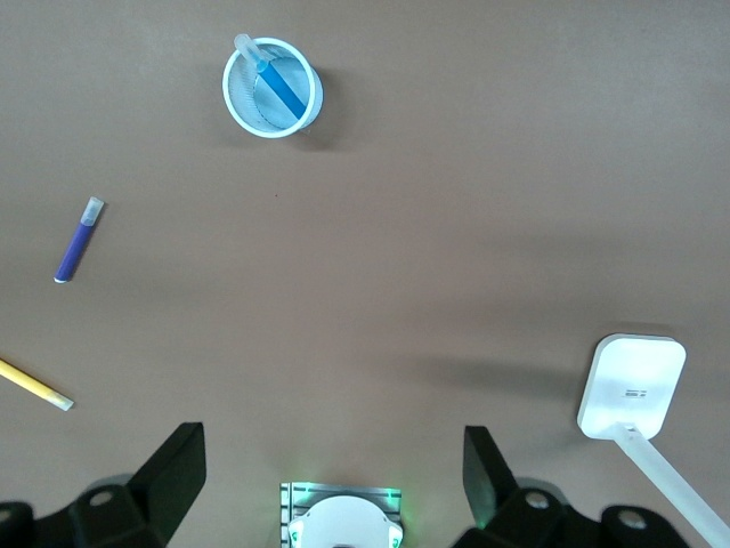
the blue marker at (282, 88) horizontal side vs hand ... left
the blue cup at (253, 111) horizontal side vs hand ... left
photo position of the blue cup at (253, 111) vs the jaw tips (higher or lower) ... higher
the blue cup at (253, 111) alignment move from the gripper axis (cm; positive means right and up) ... (-11, 20)
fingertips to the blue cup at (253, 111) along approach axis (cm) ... 36
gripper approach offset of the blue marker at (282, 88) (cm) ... 32
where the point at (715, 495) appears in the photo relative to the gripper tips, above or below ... below
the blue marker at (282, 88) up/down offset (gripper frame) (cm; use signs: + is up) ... 22
